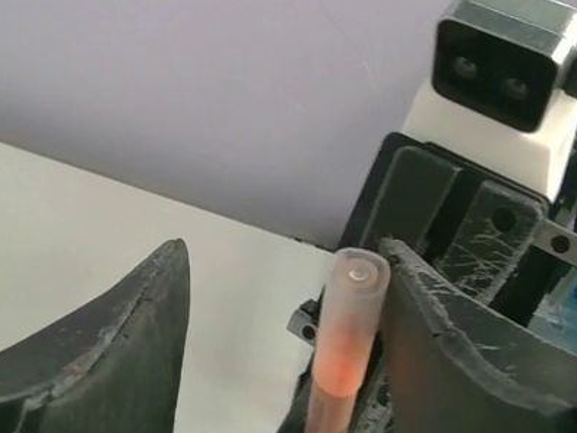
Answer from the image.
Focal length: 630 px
From the camera's point of view, is the pen @ <338, 366> more than 91 millimeters away? Write 1 for yes and 0 for no.
=> 1
Is the surface at <265, 385> nearer the camera than the surface at <491, 345> is? Write 1 for yes and 0 for no.
=> 0
What's the z-distance of the surface at <418, 245> from the camera (mm)? Number only.
=> 208
Would you say the surface at <425, 363> is behind the surface at <306, 206>, depth-wise, from the camera's view? Write 1 for yes and 0 for no.
=> 0
Give me the direct distance from the pen @ <338, 366> to the surface at <425, 363>. (in mm) Number only.
=> 56
Length of the straight line joining the surface at <260, 288> and the surface at <491, 345> (mm)? Number only.
=> 700
